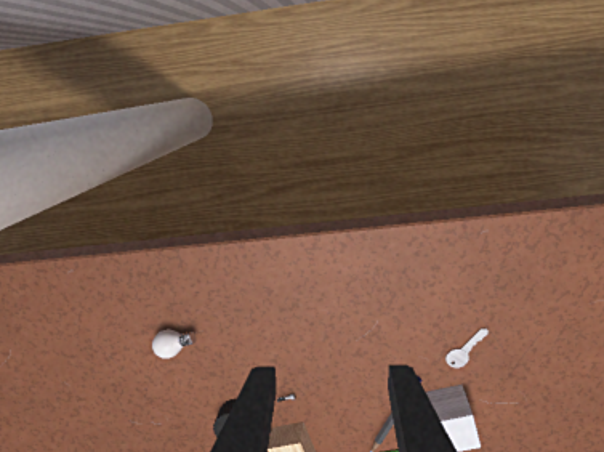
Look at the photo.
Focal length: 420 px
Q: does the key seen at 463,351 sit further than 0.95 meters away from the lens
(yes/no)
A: No.
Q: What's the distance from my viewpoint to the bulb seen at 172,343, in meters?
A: Close to 0.398 meters.
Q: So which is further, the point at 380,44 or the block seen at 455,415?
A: The point at 380,44 is more distant.
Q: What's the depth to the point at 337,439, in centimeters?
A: It's about 44.8 centimeters away.
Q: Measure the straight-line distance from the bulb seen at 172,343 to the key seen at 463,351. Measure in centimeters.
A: Around 27.8 centimeters, point to point.
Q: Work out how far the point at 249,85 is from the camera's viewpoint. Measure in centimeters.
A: Close to 93.3 centimeters.
